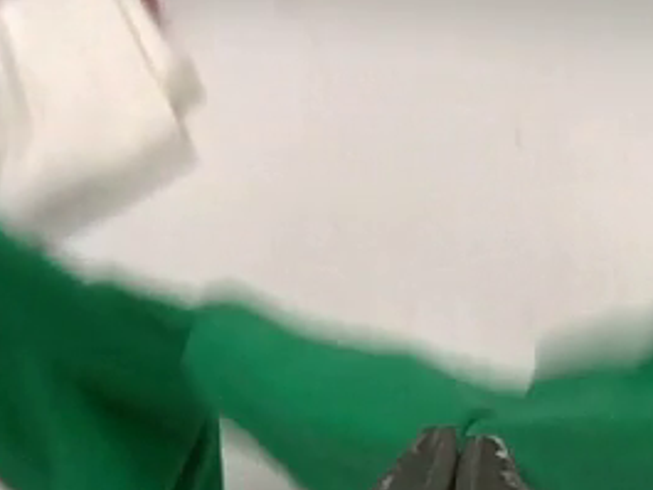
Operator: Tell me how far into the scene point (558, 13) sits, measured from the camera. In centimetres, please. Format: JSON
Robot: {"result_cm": 74.3}
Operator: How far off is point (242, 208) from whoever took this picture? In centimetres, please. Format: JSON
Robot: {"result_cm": 76.7}
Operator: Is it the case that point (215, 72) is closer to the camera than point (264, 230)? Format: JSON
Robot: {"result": false}
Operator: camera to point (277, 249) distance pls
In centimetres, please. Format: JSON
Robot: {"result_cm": 72.9}
